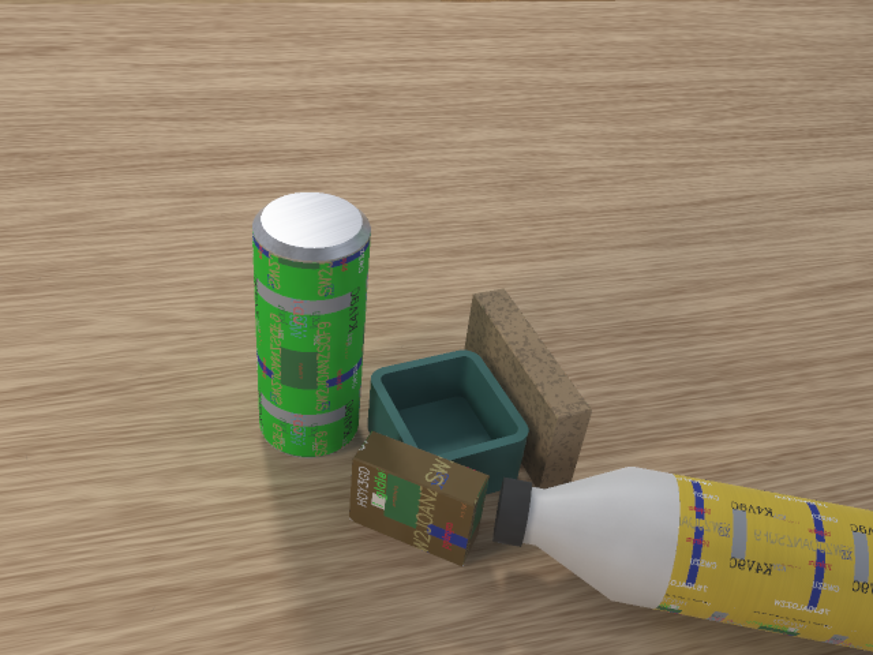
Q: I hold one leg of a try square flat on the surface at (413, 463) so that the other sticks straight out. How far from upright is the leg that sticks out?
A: around 0 deg
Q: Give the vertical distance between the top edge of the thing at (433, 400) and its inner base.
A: around 3.1 cm
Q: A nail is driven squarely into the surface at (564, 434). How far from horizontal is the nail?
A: around 0 deg
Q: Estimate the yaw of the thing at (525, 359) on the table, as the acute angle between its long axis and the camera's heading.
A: around 27 deg
